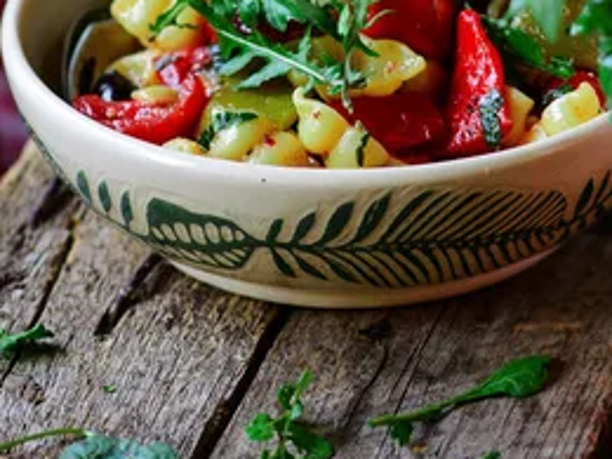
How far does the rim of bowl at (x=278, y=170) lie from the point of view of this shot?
984 mm.
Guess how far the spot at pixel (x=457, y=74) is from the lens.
1043 mm.
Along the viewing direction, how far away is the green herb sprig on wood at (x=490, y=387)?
1002 mm.
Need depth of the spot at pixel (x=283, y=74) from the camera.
1035 mm.
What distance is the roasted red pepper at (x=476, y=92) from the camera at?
1029 mm.
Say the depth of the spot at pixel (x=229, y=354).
1026 mm.
